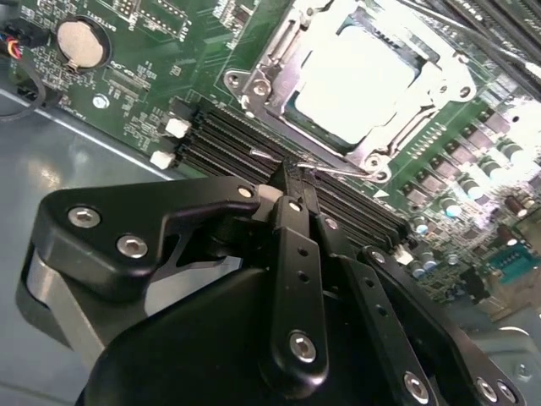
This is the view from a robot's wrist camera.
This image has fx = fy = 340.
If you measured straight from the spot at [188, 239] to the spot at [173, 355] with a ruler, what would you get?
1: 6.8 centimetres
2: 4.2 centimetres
2
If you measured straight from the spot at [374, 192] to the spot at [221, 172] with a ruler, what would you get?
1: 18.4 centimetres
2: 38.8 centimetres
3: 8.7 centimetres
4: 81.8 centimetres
3
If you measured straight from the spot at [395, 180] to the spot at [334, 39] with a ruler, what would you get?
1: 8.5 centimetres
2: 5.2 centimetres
1
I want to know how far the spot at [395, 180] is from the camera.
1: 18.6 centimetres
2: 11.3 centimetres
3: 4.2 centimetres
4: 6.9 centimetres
1
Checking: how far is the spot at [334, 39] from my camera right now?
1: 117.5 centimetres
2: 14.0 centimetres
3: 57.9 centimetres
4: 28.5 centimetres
2
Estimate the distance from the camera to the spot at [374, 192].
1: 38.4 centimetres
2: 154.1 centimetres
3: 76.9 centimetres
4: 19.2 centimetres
4
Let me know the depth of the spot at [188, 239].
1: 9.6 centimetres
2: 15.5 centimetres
1
